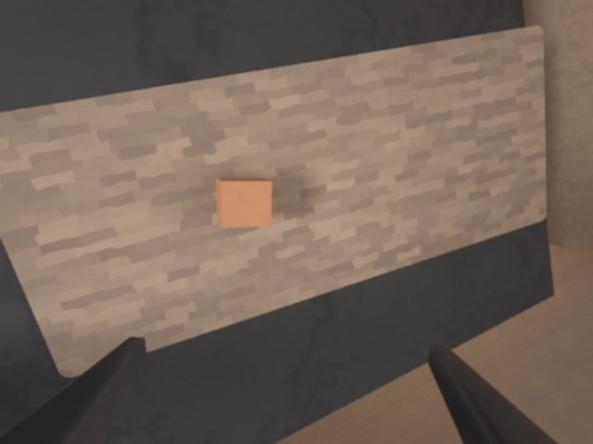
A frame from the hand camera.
How far are the block at (244, 202) and the spot at pixel (112, 180) from each other?
Answer:
0.118 metres
The spot at pixel (416, 409) is how far from the camera?
Answer:
1.505 metres
the block at (244, 202) or the spot at pixel (453, 211) nearer to camera
Answer:
the block at (244, 202)
So how far away from us is the spot at pixel (378, 432) in this picture?
Answer:
1.468 metres
